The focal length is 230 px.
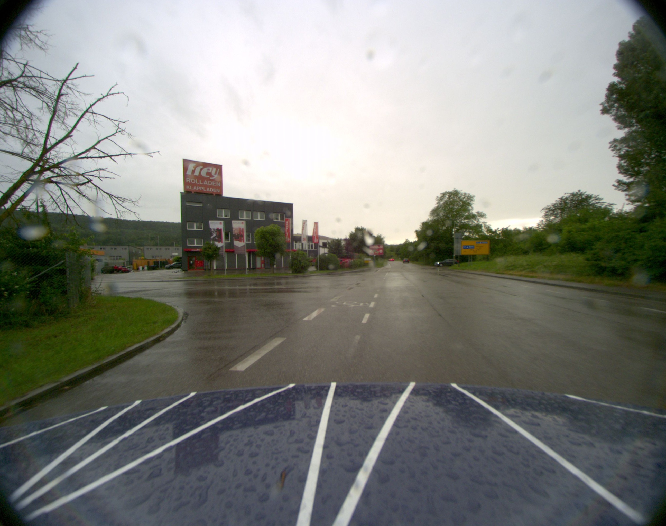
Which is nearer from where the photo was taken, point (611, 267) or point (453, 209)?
point (611, 267)

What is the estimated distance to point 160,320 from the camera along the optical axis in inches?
286

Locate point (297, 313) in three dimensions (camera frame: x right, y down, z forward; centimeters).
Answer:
(-123, 161, 791)

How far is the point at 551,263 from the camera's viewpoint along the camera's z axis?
52.1 ft

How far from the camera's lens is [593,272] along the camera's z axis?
41.9 ft

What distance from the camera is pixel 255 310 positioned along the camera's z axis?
865 cm

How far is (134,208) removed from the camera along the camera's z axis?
8042 millimetres

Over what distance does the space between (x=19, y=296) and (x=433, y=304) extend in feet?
38.5

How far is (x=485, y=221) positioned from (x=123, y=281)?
58.0m

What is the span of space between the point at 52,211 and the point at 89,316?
5175 millimetres

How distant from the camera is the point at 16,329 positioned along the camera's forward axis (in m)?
5.87

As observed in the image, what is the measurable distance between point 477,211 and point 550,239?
25.8 meters

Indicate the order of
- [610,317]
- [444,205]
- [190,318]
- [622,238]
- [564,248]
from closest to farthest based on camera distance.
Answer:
[610,317]
[190,318]
[622,238]
[564,248]
[444,205]

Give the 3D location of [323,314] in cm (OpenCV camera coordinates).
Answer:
(-36, 156, 748)

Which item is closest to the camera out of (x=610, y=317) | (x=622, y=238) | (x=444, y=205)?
(x=610, y=317)

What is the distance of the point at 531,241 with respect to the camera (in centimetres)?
2942

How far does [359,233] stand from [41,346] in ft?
203

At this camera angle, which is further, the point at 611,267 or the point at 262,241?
the point at 262,241

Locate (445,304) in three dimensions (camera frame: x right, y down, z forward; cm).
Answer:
(395, 137, 832)

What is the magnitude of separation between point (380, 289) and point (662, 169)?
24.5 meters

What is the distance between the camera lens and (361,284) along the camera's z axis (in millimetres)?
16081

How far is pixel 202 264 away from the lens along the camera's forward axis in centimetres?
3732

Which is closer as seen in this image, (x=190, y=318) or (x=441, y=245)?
(x=190, y=318)
